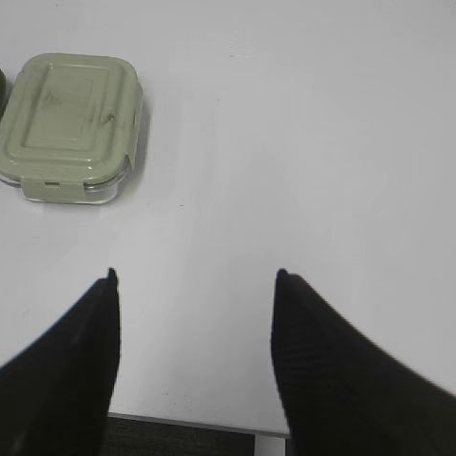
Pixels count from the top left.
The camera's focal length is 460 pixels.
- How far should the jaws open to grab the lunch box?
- 4 inches.
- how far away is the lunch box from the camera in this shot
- 14 inches.
